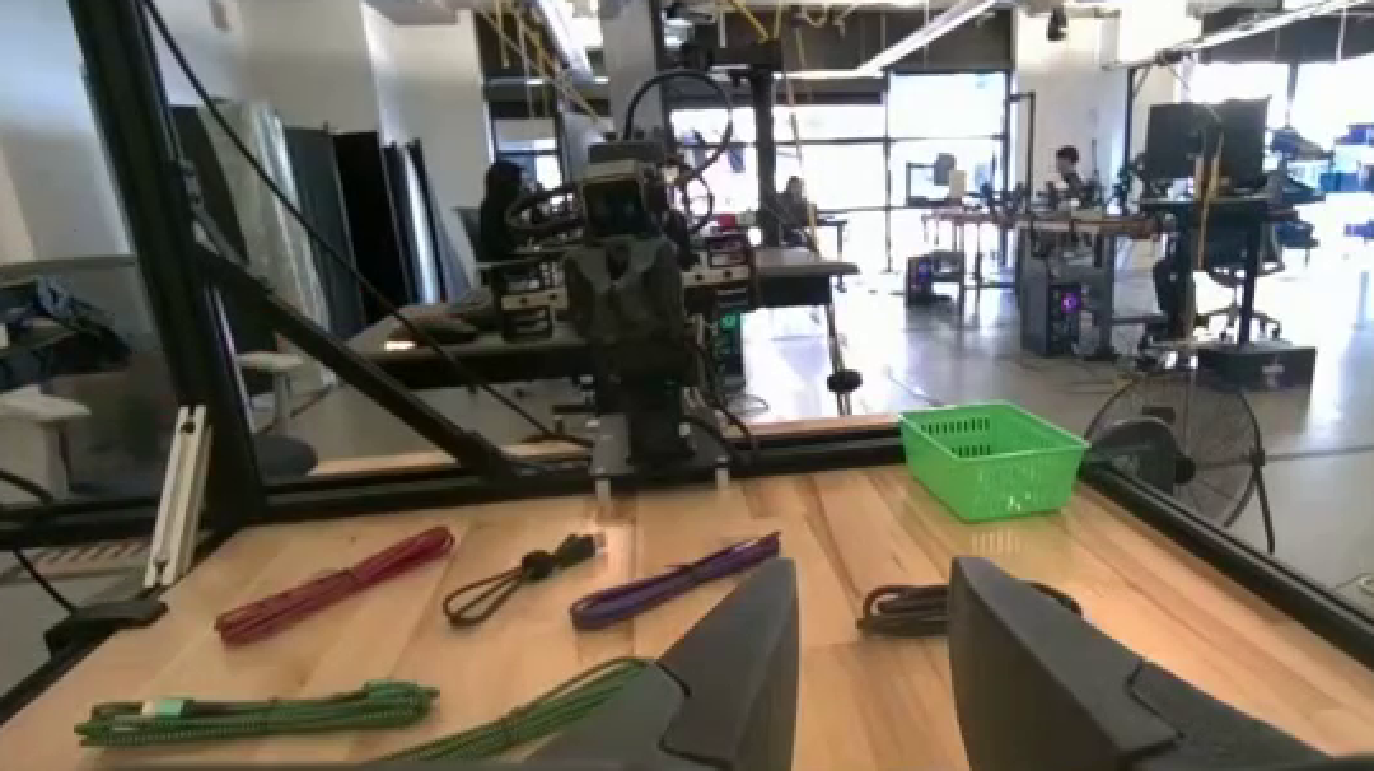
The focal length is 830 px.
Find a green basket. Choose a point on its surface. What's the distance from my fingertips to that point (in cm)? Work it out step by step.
Where the fingertips would meet: pixel (880, 593), depth ~ 10.9 cm
Green basket: pixel (996, 461), depth ~ 63.3 cm
Ahead = object depth - fingertip depth = 63.3 - 10.9 = 52.4 cm
Right of the fingertips ~ 13.9 cm
Down from the fingertips ~ -1.1 cm
Total distance = sqrt(ahead**2 + right**2 + down**2) = sqrt(52.4**2 + 13.9**2 + (-1.1)**2) = 54.2 cm
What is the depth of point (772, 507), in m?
0.700
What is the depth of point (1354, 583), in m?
2.235
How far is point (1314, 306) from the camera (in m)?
5.232
